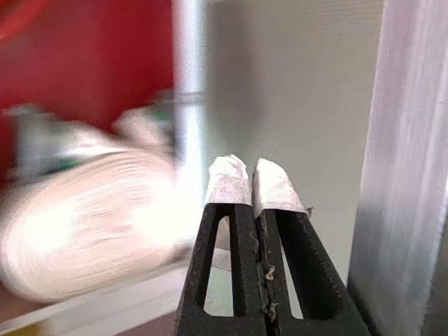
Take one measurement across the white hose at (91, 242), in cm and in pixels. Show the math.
Actual size: about 18.1 cm
Endpoints: (67, 170), (105, 284)
Size in pixels = sqrt((105 - 67)^2 + (284 - 170)^2) = 120 px
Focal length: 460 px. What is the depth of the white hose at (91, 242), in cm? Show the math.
Depth = focal length * actual size / size in pixels = 460 * 18.1 / 120 = 69.4 cm
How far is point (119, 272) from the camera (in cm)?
70.1
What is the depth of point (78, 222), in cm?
65.1
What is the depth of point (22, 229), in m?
0.609
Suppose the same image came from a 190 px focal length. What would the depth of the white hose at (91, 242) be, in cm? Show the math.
Depth = focal length * actual size / size in pixels = 190 * 18.1 / 120 = 28.7 cm
